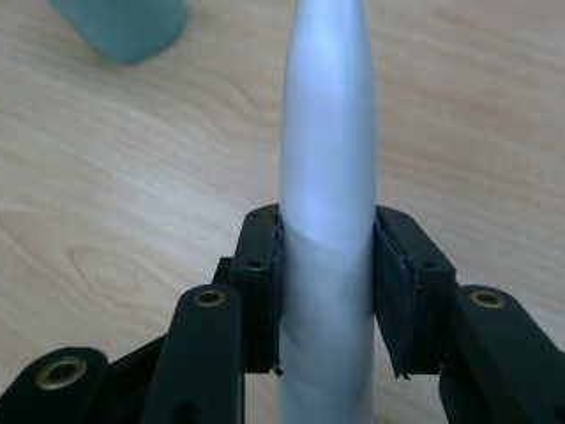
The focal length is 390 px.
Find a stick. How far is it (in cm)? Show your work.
Position in the image: (327, 133)
Edges: (281, 212), (375, 212)
Span in the image = 375 - 281 = 94 px
Physical span ≈ 2.2 cm
Depth = focal length × physical span / span in the image = 390 × 2.2 / 94 = 9.1 cm
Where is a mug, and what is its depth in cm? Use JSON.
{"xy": [126, 27], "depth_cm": 22.6}
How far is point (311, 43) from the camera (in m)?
0.09
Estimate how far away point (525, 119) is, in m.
0.20
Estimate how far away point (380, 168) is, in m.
0.20
